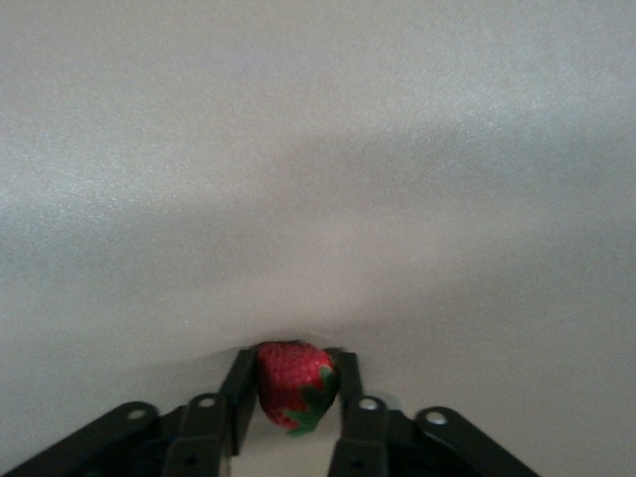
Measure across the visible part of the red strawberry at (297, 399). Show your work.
Actual size ≈ 3.4 cm
Opposite edges: (296, 341), (299, 434)
Apparent size = √((299 - 296)² + (434 - 341)²) = 93 px
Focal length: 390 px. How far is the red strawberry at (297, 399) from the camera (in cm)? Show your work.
Distance = focal length · actual size / apparent size = 390 · 3.4 / 93 = 14.3 cm
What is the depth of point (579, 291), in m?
0.159
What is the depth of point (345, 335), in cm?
15.7
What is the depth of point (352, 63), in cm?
13.9
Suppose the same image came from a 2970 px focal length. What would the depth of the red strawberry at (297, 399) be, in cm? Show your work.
Distance = focal length · actual size / apparent size = 2970 · 3.4 / 93 = 108.6 cm
